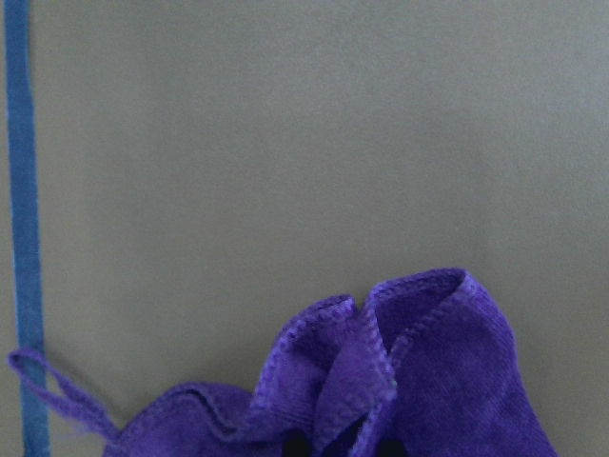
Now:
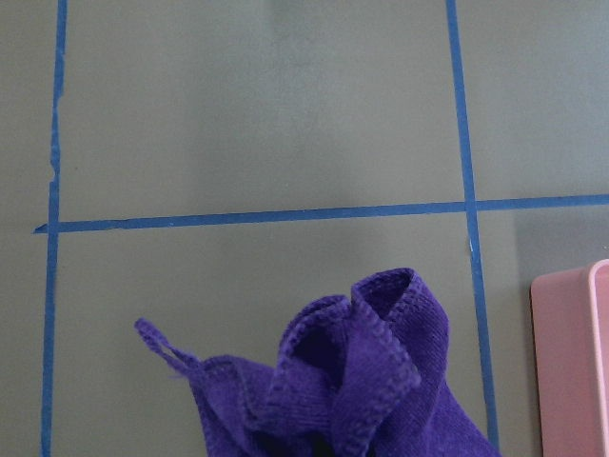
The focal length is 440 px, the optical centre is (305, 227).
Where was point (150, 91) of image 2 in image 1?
out of view
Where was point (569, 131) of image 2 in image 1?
out of view
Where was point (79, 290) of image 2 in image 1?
[88, 70]
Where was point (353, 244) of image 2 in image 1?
out of view
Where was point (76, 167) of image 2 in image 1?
out of view
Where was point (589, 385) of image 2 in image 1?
out of view
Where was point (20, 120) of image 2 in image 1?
out of view
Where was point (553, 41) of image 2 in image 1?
out of view
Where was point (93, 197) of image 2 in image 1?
out of view
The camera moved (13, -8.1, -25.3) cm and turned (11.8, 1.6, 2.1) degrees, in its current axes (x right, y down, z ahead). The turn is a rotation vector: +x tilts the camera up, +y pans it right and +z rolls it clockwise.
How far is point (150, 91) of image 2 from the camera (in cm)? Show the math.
Match in image 1: out of view, so can't triangulate
Estimated depth ≈ 44.4 cm
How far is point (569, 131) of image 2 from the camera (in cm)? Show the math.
Match in image 1: out of view, so can't triangulate
Estimated depth ≈ 44.4 cm
